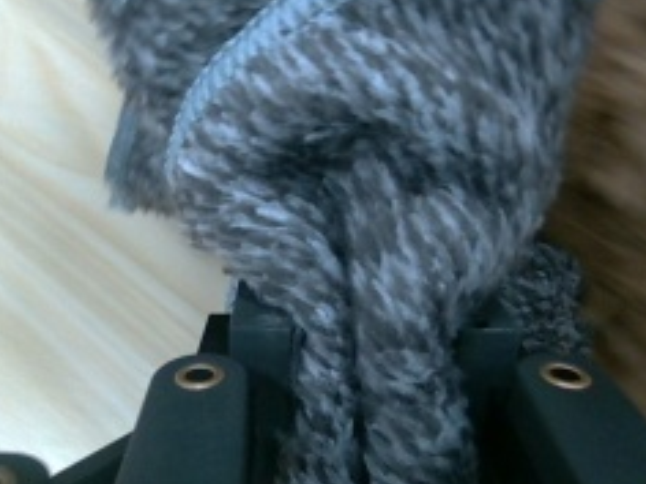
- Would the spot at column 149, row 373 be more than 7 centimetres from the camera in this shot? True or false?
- True.
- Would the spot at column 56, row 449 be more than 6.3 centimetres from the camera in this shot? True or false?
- True.
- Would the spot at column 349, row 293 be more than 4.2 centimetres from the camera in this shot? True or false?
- True.
